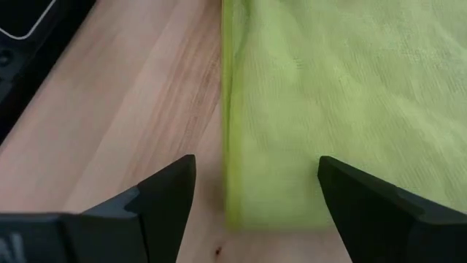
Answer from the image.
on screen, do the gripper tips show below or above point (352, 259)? above
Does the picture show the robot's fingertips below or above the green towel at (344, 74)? below
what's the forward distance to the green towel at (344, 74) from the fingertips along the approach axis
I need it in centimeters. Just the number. 3.8
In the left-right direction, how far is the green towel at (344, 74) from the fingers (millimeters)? right: 51
